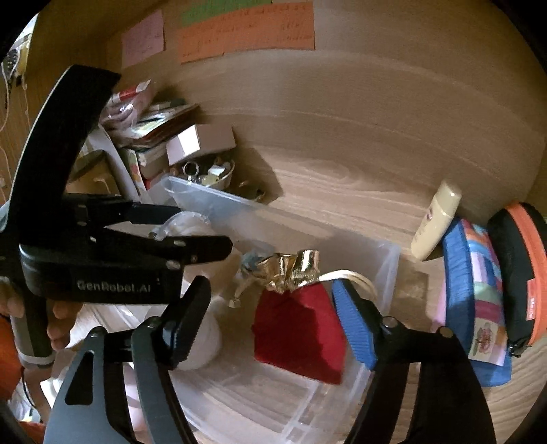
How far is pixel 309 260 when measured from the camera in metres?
0.137

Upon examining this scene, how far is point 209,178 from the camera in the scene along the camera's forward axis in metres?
0.258

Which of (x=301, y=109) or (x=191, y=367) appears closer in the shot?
(x=191, y=367)

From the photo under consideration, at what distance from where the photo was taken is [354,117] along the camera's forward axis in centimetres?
19.8

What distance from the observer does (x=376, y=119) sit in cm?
18.6

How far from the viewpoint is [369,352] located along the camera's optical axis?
0.066 meters

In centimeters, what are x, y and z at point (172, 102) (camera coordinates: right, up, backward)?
(-15.2, 19.3, -26.1)

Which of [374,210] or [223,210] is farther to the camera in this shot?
[374,210]

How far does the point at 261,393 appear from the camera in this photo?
0.431 ft

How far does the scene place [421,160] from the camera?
18.7cm

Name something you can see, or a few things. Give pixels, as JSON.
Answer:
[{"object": "red drawstring pouch", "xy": [300, 335]}]

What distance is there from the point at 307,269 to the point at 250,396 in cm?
11.5

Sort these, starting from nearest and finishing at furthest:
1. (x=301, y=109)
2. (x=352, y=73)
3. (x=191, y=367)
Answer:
(x=191, y=367)
(x=352, y=73)
(x=301, y=109)

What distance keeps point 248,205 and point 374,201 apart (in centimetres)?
16.8

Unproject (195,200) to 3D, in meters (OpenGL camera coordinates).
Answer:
(-0.085, 0.030, -0.229)

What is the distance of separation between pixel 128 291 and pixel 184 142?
0.716ft

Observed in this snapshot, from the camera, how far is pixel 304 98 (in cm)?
20.9

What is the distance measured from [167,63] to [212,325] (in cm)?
37.3
